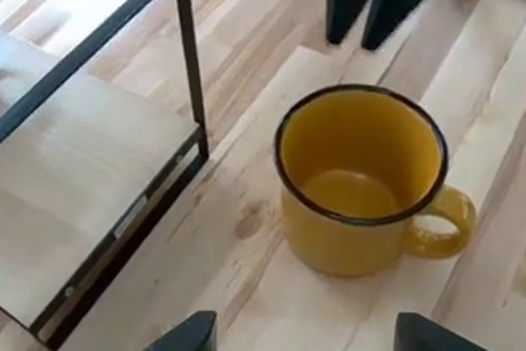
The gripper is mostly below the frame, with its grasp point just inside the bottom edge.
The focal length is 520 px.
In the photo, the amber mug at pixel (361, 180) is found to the right of the gripper.
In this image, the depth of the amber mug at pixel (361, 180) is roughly 40.7 cm.
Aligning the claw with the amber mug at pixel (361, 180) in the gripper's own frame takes 6.1 cm to the right and 3.4 cm down.
